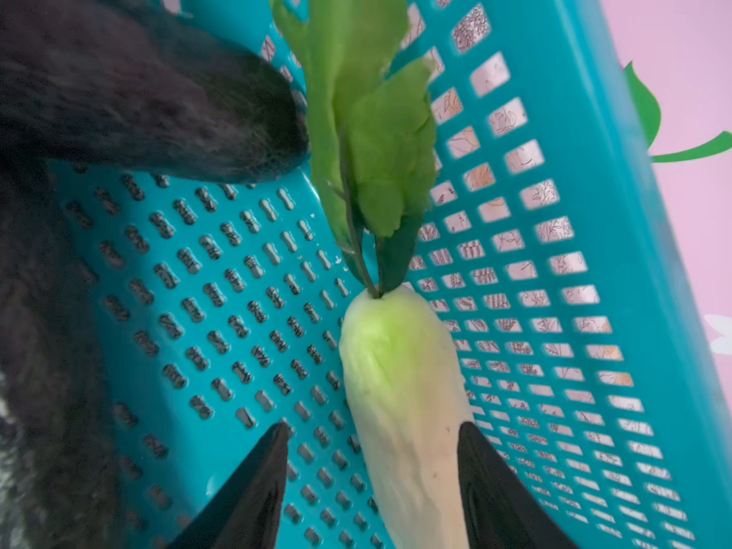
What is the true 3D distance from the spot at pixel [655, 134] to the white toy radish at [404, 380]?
29.5 cm

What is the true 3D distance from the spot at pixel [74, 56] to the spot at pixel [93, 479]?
10.2 cm

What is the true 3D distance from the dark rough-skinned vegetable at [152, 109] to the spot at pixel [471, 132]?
8.2 cm

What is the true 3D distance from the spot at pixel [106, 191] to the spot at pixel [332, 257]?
8.7 cm

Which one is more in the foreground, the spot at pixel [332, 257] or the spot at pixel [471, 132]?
The spot at pixel [471, 132]

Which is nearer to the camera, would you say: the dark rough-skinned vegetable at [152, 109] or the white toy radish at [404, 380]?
The dark rough-skinned vegetable

